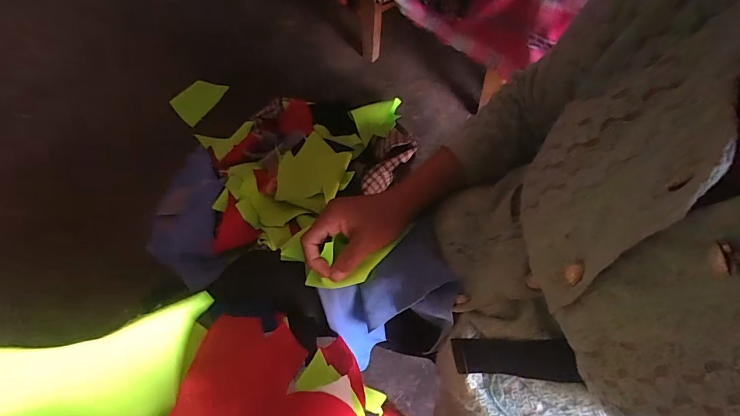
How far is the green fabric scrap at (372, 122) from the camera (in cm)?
94.9
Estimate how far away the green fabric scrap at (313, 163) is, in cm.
88.1
